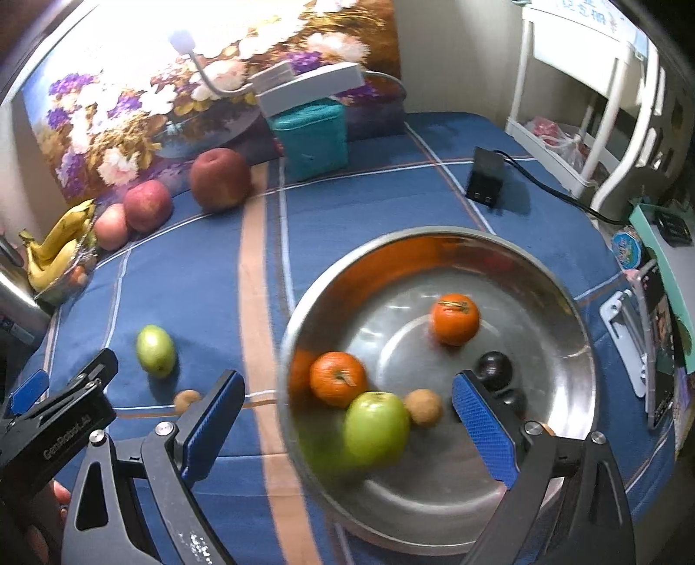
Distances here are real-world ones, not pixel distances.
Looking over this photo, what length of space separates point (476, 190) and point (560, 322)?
16.0cm

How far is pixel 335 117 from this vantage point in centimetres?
23.6

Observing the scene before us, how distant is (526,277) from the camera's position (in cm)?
18.3

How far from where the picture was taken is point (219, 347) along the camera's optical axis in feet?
0.66

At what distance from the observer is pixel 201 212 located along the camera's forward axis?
29.3 centimetres

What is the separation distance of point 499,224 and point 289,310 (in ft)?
0.74

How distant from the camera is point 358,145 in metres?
0.33

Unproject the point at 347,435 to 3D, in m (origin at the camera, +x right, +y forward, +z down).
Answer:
(0.001, 0.139, 0.078)

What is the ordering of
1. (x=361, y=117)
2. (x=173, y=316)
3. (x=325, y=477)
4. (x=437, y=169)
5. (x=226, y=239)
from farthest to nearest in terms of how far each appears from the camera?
(x=361, y=117)
(x=437, y=169)
(x=226, y=239)
(x=173, y=316)
(x=325, y=477)

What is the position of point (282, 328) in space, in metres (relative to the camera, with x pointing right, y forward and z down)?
(-0.049, 0.204, 0.023)

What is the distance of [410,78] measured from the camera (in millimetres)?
325

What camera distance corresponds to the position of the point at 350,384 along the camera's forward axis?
0.15 metres

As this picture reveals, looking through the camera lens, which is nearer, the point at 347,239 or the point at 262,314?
the point at 262,314

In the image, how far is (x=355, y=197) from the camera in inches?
10.57

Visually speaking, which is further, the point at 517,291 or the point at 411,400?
the point at 517,291

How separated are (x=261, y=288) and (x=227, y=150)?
0.18m

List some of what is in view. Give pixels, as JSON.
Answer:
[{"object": "metal bowl", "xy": [577, 343]}]

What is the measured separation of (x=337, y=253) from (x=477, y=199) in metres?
0.17
